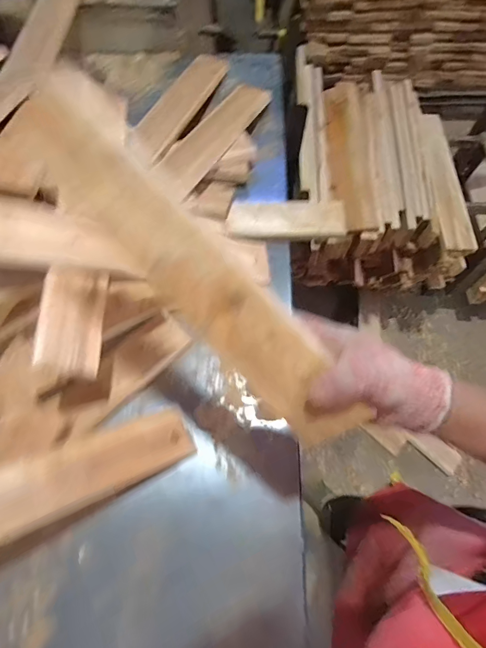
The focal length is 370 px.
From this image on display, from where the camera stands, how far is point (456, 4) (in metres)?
1.446

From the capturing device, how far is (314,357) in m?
0.332

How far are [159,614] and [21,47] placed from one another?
1101mm

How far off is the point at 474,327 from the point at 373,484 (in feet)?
2.638

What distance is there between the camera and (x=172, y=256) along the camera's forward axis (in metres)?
0.326

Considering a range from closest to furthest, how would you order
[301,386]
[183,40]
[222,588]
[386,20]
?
[301,386]
[222,588]
[183,40]
[386,20]

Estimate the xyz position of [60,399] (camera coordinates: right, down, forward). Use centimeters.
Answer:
(-27.9, 11.5, 57.2)

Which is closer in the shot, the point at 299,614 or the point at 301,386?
the point at 301,386

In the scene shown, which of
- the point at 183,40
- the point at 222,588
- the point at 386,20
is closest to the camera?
the point at 222,588

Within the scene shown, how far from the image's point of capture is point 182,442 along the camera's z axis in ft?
1.884

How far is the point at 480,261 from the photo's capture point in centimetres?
126.6

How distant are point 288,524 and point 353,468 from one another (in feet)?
2.729

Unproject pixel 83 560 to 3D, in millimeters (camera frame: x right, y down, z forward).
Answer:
(-223, 330, 523)

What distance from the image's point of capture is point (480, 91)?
168.3cm

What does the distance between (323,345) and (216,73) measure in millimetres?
846

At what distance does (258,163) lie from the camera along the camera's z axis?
0.798 m

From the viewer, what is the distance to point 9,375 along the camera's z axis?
574mm

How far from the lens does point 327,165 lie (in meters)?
0.932

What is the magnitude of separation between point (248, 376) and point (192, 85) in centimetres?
76.3

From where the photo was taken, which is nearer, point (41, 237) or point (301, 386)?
point (301, 386)

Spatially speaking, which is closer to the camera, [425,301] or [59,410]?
[59,410]

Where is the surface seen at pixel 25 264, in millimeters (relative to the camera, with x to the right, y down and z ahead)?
(-293, -80, 505)

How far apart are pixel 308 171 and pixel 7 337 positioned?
0.706 meters
